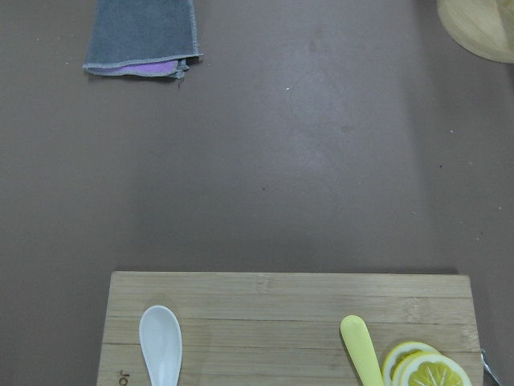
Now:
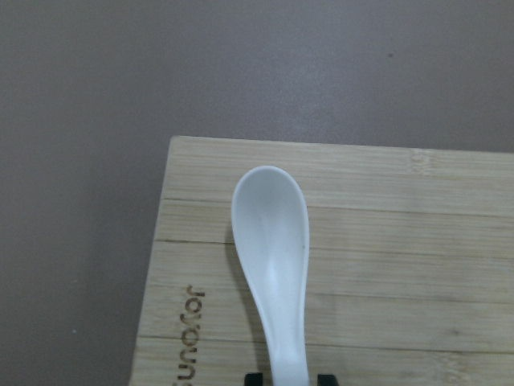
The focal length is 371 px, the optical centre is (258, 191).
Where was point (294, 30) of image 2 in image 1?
[198, 172]
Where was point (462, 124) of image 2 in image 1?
[304, 243]
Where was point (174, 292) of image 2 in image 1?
[113, 374]
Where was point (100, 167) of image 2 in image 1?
[74, 288]
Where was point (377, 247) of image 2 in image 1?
[227, 343]
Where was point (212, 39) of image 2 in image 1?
[142, 184]
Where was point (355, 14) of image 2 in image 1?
[243, 153]
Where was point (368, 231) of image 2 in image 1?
[223, 333]
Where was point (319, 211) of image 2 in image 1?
[196, 321]
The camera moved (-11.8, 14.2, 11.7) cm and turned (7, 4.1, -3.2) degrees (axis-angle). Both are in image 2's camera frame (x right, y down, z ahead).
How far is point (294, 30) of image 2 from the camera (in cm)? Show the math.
Match in image 1: (198, 172)
Lens distortion: small
With the camera's turn undone = (198, 172) rotated by (-7, -4.1, 3.2) degrees = (170, 213)
Shift in y = 213 − 30 = 183 px
Pixels from centre = 213 − 191 = 22 px
Depth = (focal length × move down − pixels from centre × move ahead) ÷ shift = (371 × 14.2 − 22 × 11.7) ÷ 183 = (5268.2 − 257.4) ÷ 183 = 5010.8 ÷ 183 = 27.4 cm
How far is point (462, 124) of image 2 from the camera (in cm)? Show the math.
Match in image 1: (304, 243)
Lens distortion: small
With the camera's turn undone = (304, 243) rotated by (-7, -4.1, 3.2) degrees = (274, 292)
Shift in x = 274 − 462 = -188 px
Pixels from centre = 274 − 258 = 16 px
Depth = (focal length × move right − pixels from centre × move ahead) ÷ shift = (371 × (-11.8) − 16 × 11.7) ÷ (-188) = (-4377.8 − 187.2) ÷ (-188) = -4565 ÷ (-188) = 24.3 cm
